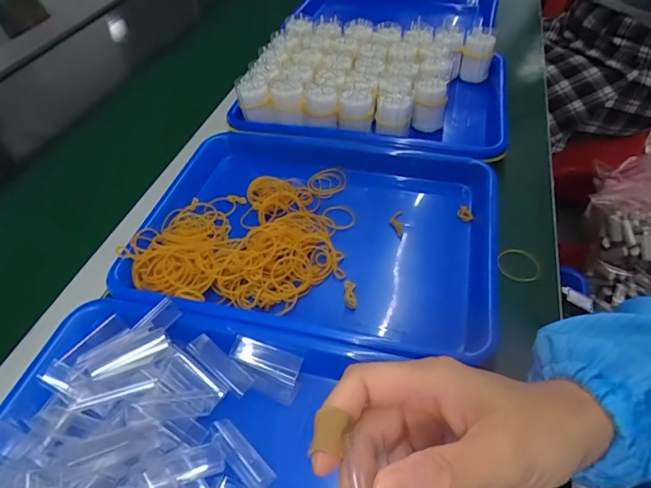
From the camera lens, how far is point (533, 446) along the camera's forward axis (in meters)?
0.199

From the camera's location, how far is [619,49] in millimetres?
884

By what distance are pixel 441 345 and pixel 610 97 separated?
2.621 ft

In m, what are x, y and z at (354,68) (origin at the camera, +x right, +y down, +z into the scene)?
(0.035, -0.210, 0.534)

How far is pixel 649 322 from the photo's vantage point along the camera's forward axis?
259mm

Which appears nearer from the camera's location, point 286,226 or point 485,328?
point 485,328

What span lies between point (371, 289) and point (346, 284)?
24 mm

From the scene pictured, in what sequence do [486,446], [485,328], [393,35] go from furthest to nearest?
1. [393,35]
2. [485,328]
3. [486,446]

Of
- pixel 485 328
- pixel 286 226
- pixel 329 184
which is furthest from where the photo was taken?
pixel 329 184

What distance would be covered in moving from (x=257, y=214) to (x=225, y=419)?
207 mm

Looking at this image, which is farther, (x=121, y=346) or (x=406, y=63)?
(x=406, y=63)

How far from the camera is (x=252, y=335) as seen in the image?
0.344 m

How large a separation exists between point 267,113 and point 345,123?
9.4 cm

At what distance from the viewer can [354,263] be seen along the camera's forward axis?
16.48 inches

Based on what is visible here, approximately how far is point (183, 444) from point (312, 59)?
444 millimetres

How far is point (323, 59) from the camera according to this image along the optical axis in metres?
0.545

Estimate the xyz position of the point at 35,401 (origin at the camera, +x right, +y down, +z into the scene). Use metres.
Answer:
(-0.202, 0.110, 0.312)

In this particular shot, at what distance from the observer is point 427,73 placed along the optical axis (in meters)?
0.519

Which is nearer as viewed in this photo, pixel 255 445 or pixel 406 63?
pixel 255 445

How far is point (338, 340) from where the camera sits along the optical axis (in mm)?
341

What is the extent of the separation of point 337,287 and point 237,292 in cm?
8.8

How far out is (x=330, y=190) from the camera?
480 mm

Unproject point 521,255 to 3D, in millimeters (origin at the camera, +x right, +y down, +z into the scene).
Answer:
(185, 11, 424)
